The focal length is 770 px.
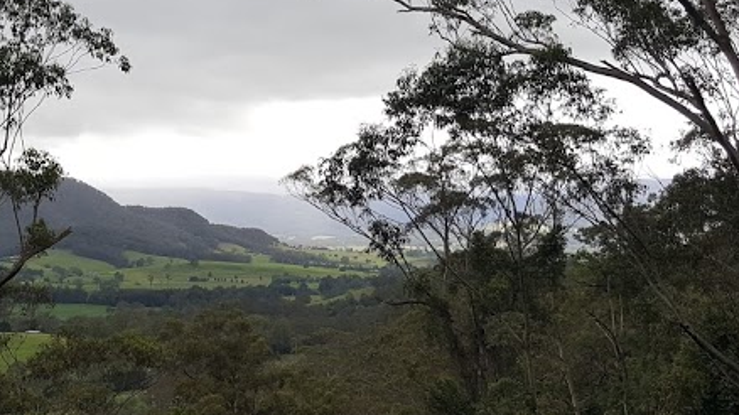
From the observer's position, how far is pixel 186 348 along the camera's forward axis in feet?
86.0

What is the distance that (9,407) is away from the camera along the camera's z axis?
21.3 metres

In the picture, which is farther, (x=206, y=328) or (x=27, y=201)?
(x=206, y=328)

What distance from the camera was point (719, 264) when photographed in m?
21.5

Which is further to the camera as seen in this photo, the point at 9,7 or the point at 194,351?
the point at 194,351

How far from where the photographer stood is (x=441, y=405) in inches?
1070

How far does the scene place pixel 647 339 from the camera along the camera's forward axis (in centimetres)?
3308

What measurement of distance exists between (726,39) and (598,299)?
2101 centimetres

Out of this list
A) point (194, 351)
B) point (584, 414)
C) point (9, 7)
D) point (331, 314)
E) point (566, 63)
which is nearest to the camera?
point (9, 7)

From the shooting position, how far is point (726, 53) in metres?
15.7

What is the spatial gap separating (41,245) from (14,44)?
11.7ft

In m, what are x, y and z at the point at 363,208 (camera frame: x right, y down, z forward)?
(-0.29, -0.06, 22.26)

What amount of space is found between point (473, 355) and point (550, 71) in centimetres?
1197

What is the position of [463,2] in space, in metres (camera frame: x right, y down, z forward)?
(1.97, -4.53, 16.93)

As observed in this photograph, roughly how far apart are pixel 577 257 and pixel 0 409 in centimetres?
2052

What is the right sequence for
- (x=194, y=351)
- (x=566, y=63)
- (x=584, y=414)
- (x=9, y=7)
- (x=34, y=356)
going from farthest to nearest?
(x=584, y=414)
(x=194, y=351)
(x=34, y=356)
(x=566, y=63)
(x=9, y=7)

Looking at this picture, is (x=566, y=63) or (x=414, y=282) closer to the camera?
(x=566, y=63)

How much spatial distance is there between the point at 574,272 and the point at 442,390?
15899 millimetres

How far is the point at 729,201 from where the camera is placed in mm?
20547

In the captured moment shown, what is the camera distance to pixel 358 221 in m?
22.4

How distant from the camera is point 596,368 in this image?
1385 inches

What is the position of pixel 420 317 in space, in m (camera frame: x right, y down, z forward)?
(1.70, 3.95, 30.04)

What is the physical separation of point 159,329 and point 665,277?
18.2 m
